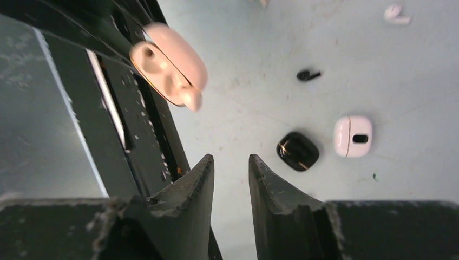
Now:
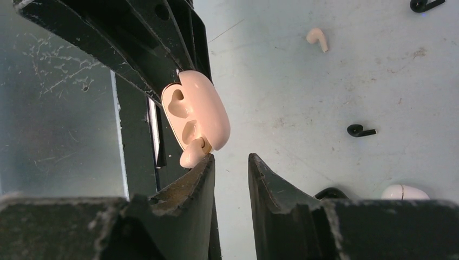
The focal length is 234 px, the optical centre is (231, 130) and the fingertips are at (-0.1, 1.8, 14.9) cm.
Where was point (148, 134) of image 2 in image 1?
[108, 121]
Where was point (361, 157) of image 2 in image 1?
[312, 99]
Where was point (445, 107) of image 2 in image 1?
[373, 40]
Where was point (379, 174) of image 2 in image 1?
[329, 110]
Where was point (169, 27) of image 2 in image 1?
out of view
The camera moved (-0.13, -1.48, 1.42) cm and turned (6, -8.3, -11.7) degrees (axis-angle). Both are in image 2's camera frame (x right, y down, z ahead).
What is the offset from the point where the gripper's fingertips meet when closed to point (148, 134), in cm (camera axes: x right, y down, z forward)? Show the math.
Same point in image 1: (108, 121)
Lens distortion: small
With the camera's turn undone = (108, 121) rotated by (-6, 8.3, 11.7) degrees = (150, 125)
Disparity in y = 125 - 134 = -9 px, too small to triangulate
Depth by eye: about 37.2 cm
Right of the camera = (x - centre x) * depth / focal length = (148 - 231) * 37.2 / 234 = -13.2 cm
Down from the camera = (y - centre y) * depth / focal length = (134 - 130) * 37.2 / 234 = 0.6 cm
Offset = (right, down, depth) - fingertips = (-13.2, 0.6, 37.2) - (-0.1, 1.8, 14.9) = (-13.1, -1.2, 22.3) cm
If I closed now, would that point be between the fingertips? no
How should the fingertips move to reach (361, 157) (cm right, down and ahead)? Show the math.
Same point in image 1: (312, 99)
Lens distortion: small
With the camera's turn undone = (312, 99) rotated by (-6, 8.3, 11.7) degrees = (354, 144)
Disparity in y = 144 - 157 = -13 px
Pixels from centre = 144 - 130 = 14 px
Depth = (focal length * move down - pixels from centre * move ahead) / disparity = (234 * (-1.48) - 14 * 1.42) / (-13) = (-346.32 - 19.88) / (-13) = -366.2 / (-13) = 28.2 cm
Right of the camera: about 15.9 cm
Down from the camera: about 3.3 cm
Offset = (right, down, depth) - fingertips = (15.9, 3.3, 28.2) - (-0.1, 1.8, 14.9) = (16.0, 1.5, 13.3) cm
If I closed now, would that point be between the fingertips? no
